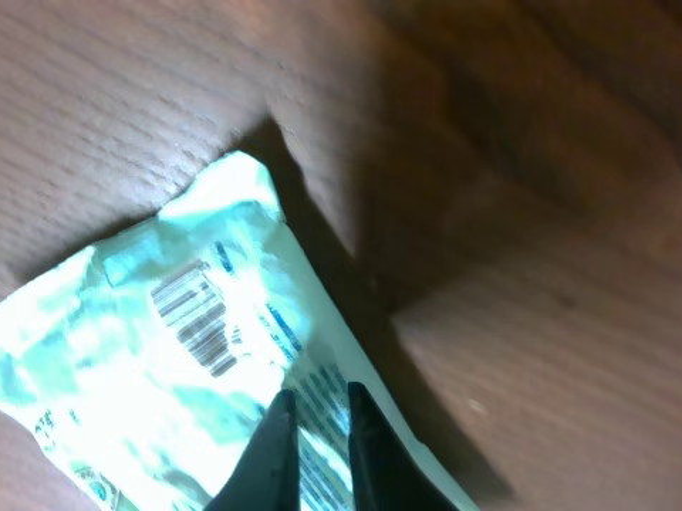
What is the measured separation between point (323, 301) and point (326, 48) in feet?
0.167

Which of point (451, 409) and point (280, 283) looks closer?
point (280, 283)

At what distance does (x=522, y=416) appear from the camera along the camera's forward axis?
0.122m

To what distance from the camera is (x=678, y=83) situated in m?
0.084

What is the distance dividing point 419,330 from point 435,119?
0.049 m

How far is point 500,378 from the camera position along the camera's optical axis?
0.116 metres

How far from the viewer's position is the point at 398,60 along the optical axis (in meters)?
0.084

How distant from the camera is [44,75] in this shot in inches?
3.43

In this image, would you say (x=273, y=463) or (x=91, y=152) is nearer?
(x=273, y=463)

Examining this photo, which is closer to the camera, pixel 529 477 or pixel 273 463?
pixel 273 463

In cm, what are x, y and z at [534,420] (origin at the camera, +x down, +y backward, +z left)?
(4.3, -12.2, -5.0)

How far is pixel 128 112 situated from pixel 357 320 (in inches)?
2.66

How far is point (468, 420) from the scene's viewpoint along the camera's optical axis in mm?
123

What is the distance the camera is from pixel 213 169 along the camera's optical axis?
9.2 cm

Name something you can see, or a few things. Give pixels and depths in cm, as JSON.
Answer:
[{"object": "packet", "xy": [125, 369], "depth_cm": 9.1}]

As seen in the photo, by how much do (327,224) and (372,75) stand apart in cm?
3.1

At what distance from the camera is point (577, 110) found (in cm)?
8.7

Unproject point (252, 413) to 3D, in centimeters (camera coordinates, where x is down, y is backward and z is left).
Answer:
(3.2, -9.2, 1.8)
